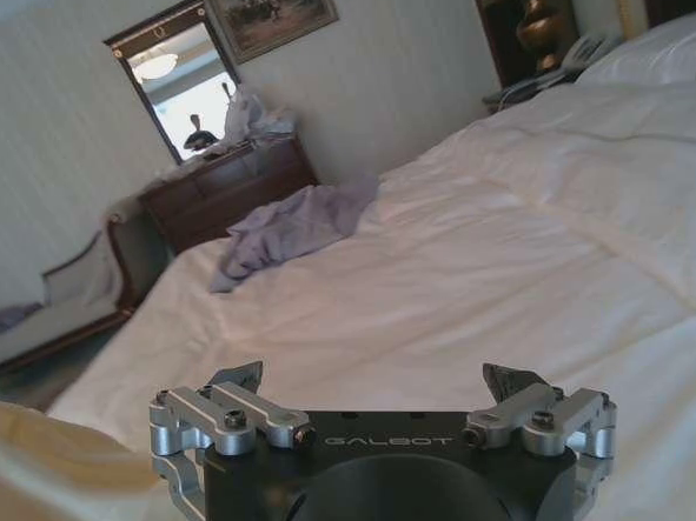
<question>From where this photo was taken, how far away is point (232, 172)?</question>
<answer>312 centimeters.</answer>
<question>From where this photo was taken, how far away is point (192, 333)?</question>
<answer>98 centimeters.</answer>
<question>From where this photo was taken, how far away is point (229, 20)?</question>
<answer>324 centimeters.</answer>
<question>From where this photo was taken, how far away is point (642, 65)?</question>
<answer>139 centimeters.</answer>
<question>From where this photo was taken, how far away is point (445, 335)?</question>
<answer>59 centimeters.</answer>
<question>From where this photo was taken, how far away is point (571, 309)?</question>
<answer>53 centimeters.</answer>
